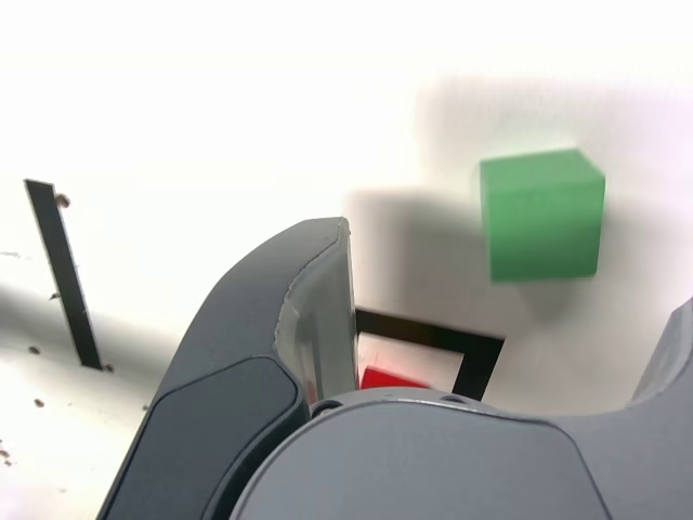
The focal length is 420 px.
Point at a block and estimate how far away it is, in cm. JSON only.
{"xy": [543, 199], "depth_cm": 15.6}
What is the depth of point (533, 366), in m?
0.236
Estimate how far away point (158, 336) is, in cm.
28.8
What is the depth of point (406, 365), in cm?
25.5
